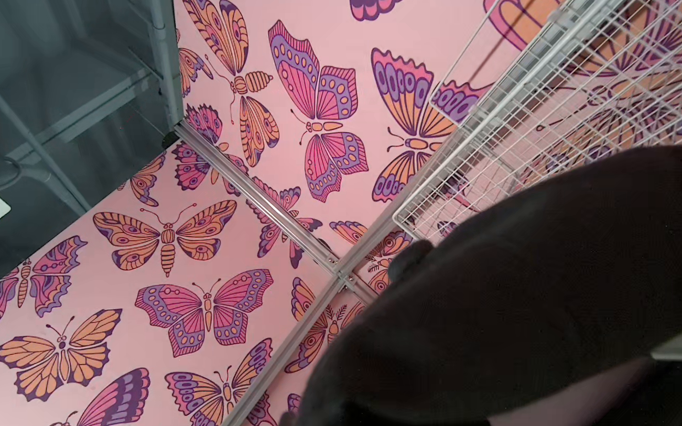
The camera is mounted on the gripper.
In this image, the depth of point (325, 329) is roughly 814 mm.
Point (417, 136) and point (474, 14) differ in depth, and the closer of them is point (474, 14).
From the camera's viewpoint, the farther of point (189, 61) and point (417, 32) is point (189, 61).
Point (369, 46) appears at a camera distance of 474 mm.
